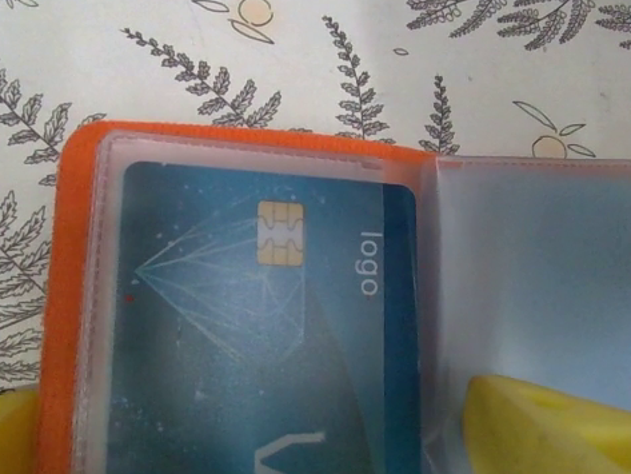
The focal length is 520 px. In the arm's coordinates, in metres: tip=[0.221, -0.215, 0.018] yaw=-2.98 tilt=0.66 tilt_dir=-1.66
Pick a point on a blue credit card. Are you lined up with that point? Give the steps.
Blue credit card: pixel (263, 418)
Where the gripper would land, going straight down: (258, 406)
Error right in the picture ≈ -0.001 m
Error up in the picture ≈ -0.001 m
Picture right, in the arm's axes = (cos(yaw), sin(yaw)) = (cos(-2.98), sin(-2.98)) = (-0.987, -0.161)
Picture up, in the arm's axes = (-sin(yaw), cos(yaw)) = (0.161, -0.987)
Move = error right · picture right + error up · picture up = -0.001 · (-0.987, -0.161) + (-0.001) · (0.161, -0.987) = (0.001, 0.001) m
Goal = tip + move = (0.221, -0.215) + (0.001, 0.001) = (0.222, -0.214) m
Length of the move = √(0.001² + 0.001²) = 0.001 m
Lined up (within 0.02 m)? 0.001 < 0.02, so yes
